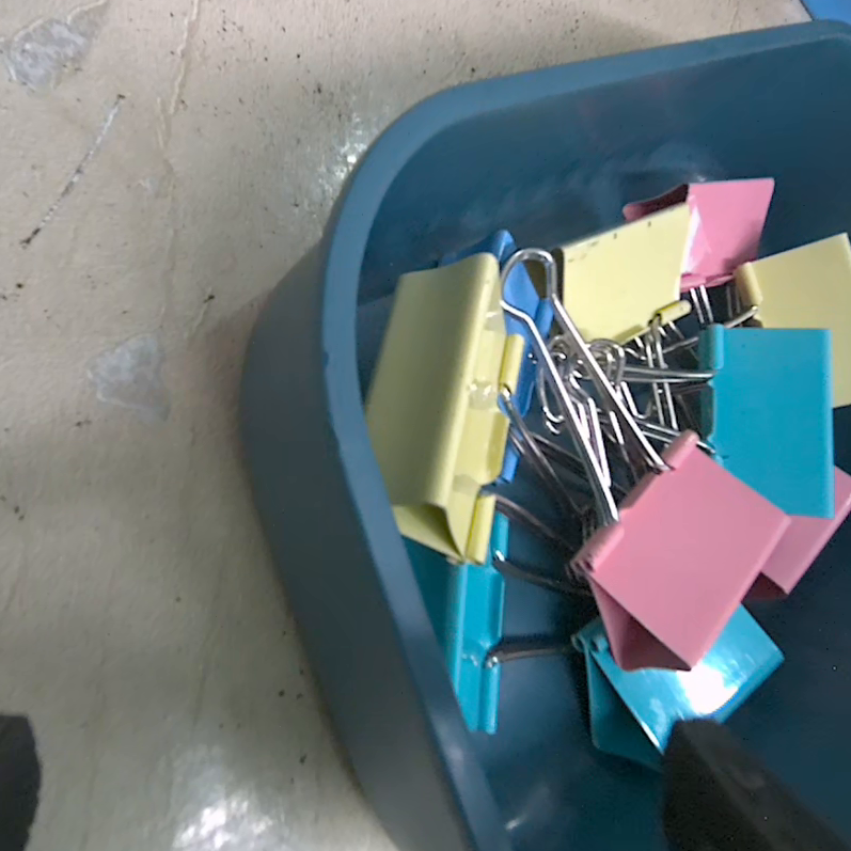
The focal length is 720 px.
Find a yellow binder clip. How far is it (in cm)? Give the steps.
Pixel: (451, 357)
Edges: (416, 542), (465, 260)
Span in pixels = √((465 − 416)² + (542 − 260)²) = 286 px
True span ≈ 5.3 cm
Depth = focal length × true span ÷ span in pixels = 720 × 5.3 ÷ 286 = 13.3 cm
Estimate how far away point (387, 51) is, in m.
0.20
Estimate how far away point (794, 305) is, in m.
0.22
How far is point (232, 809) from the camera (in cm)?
13.8
